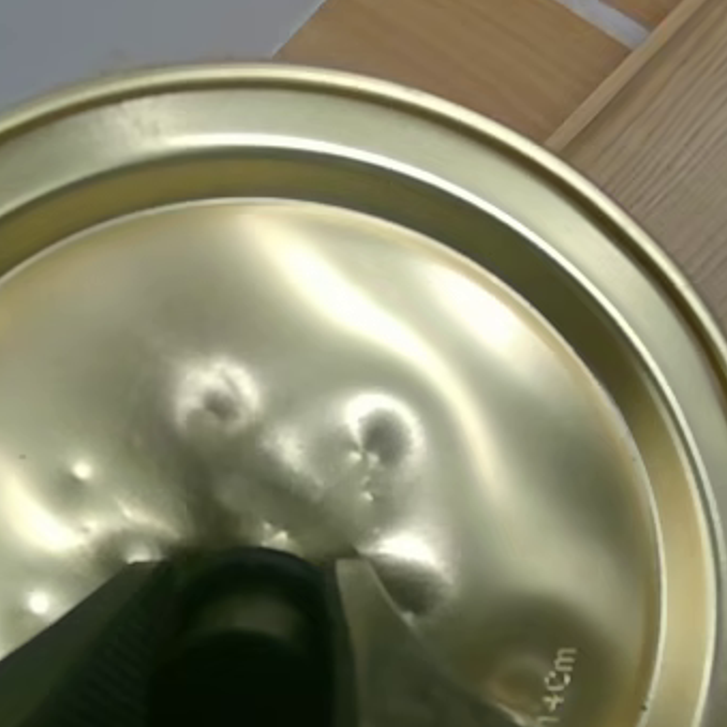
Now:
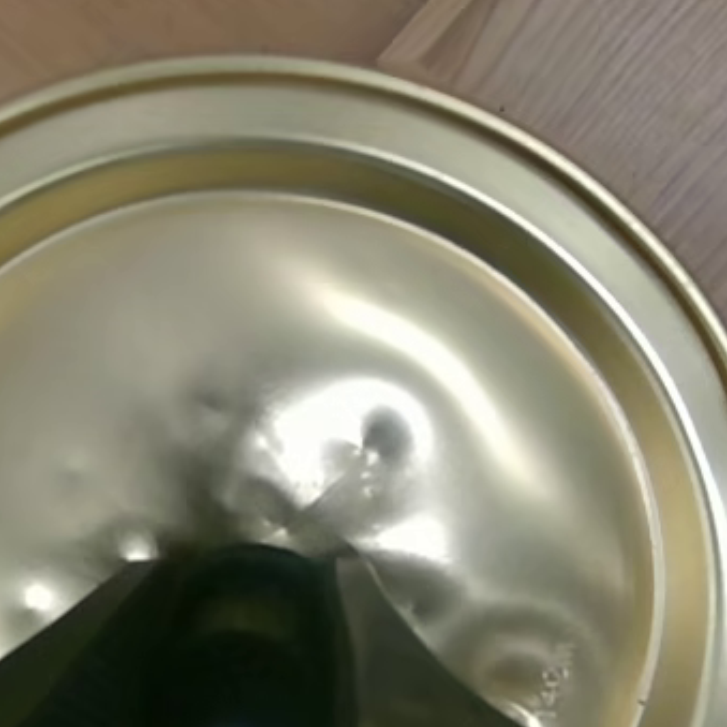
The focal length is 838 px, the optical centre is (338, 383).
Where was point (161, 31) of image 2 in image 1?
hidden
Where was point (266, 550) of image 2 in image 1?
moved
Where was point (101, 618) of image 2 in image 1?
on the gripper
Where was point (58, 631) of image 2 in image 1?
on the gripper
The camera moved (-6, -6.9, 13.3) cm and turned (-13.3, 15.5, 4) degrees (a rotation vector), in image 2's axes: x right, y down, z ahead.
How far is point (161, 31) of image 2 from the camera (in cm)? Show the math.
Same point in image 1: hidden, so can't triangulate
Depth ≈ 22.3 cm
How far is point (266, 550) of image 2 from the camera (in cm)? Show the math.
Same point in image 1: it moved, so can't triangulate
Depth ≈ 12.8 cm
